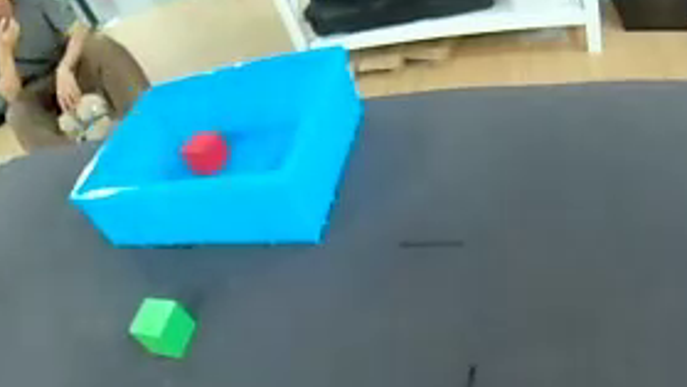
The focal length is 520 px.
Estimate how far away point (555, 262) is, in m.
0.298
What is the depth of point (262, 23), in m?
2.601
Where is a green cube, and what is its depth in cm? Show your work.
Location: (163, 324)
Edge pixels: (136, 313), (191, 341)
Span in the image = sqrt((191 - 136)**2 + (341 - 313)**2) = 62 px
Real span ~ 4.4 cm
Depth = focal length * real span / span in the image = 520 * 4.4 / 62 = 36.9 cm
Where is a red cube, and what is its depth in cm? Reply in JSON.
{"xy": [208, 151], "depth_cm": 47.4}
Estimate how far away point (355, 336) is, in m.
0.323
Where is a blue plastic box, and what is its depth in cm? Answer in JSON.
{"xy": [272, 94], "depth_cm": 47.9}
